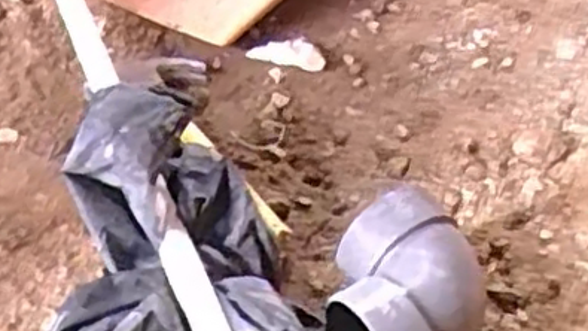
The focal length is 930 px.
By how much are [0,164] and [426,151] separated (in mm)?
403

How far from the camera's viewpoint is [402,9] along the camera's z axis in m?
1.04

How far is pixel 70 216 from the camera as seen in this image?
2.775 ft

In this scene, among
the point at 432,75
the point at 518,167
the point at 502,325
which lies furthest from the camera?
the point at 432,75

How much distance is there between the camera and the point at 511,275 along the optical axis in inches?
30.60

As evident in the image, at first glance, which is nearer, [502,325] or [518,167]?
[502,325]

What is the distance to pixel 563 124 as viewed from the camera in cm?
90.4

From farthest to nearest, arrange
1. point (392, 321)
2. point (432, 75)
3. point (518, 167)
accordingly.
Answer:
point (432, 75) > point (518, 167) > point (392, 321)

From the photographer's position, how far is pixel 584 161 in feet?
2.85

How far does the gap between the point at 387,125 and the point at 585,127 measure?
189mm

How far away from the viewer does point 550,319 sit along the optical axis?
2.447 feet

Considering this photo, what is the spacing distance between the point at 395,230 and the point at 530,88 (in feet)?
1.02

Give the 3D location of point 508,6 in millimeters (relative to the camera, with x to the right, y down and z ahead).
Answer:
(236, -175, 1017)

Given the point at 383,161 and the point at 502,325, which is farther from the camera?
the point at 383,161

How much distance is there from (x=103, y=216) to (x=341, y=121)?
274 millimetres

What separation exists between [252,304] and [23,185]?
0.30 meters

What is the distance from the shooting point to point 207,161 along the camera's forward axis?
2.443 ft

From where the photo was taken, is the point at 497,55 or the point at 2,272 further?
the point at 497,55

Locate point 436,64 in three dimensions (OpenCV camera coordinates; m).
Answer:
(0.148, -0.105, 0.961)

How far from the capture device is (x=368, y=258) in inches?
28.05

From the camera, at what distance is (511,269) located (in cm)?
78.2

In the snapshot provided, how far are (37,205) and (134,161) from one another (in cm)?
18.2

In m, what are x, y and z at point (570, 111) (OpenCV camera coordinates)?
(0.273, -0.054, 0.920)
